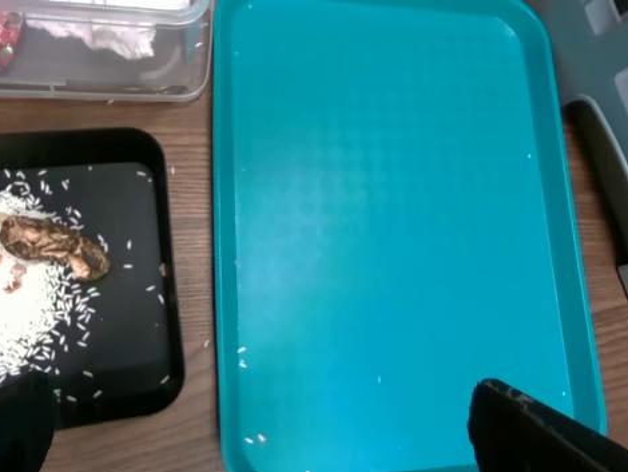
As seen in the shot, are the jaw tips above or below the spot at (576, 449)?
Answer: The jaw tips appear above the spot at (576, 449) in the shot.
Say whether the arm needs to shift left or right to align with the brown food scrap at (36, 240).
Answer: I'd say left.
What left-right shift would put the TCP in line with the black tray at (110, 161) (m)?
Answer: Probably 0.11 m left.
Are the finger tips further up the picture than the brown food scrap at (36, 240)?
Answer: No.
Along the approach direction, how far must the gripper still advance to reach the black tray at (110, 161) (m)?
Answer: About 0.24 m along the axis.
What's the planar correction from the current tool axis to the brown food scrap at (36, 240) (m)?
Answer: Move 0.15 m left and 0.05 m down.
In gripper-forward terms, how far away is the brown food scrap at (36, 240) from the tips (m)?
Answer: I'd say 0.18 m.
